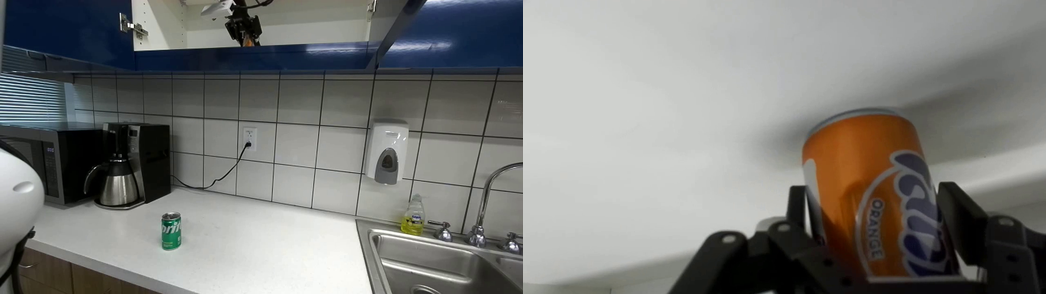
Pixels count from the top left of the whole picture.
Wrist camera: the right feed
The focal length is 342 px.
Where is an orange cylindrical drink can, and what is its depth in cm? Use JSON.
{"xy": [875, 190], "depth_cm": 13.3}
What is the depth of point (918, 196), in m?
0.14
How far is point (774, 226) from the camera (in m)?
0.12
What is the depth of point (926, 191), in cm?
13.9
